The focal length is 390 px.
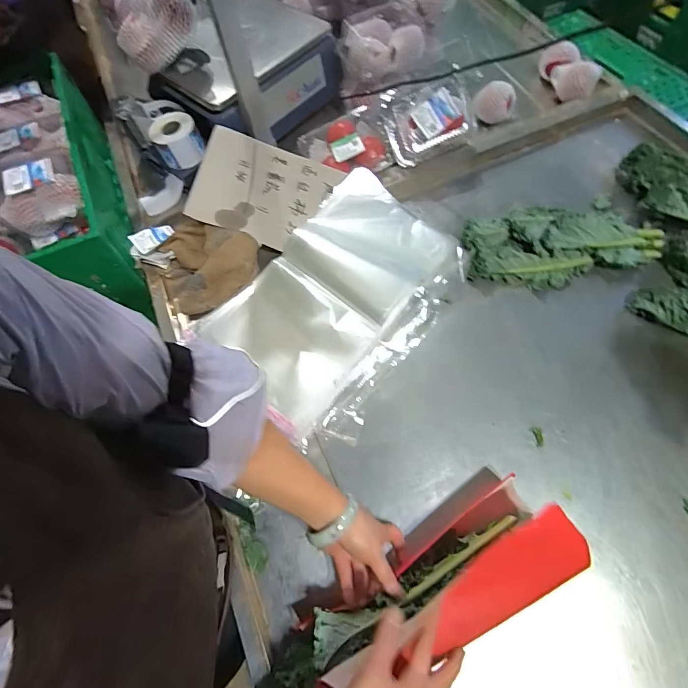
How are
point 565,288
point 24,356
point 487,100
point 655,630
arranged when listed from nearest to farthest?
point 24,356 < point 655,630 < point 565,288 < point 487,100

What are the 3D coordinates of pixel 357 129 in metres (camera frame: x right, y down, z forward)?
(0.026, -0.429, 0.773)

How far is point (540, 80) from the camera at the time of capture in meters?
0.952

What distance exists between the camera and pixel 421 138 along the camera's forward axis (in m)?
0.762

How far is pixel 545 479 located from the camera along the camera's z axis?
54.6cm

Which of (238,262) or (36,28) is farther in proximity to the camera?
(36,28)

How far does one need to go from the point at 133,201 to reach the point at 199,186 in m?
0.226

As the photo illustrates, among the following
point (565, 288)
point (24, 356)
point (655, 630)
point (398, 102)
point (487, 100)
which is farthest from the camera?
point (487, 100)

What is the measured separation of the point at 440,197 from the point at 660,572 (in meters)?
0.700

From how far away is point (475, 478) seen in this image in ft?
1.808

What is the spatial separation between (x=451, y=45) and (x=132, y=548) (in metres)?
1.187

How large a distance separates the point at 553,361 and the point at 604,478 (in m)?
0.181

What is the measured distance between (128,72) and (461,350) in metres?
1.312

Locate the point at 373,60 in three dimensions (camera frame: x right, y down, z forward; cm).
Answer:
(6.0, -56.7, 77.5)

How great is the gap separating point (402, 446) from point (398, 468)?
0.109 feet

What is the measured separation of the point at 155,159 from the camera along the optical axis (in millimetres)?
841

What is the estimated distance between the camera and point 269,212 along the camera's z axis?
735 millimetres

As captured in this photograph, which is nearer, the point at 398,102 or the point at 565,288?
the point at 565,288

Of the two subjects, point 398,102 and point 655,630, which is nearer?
point 655,630

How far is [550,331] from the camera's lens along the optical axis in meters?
0.643

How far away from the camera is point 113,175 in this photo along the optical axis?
32.90 inches

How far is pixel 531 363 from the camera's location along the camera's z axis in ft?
2.056

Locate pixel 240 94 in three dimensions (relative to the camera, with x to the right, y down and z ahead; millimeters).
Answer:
(-195, -469, 728)
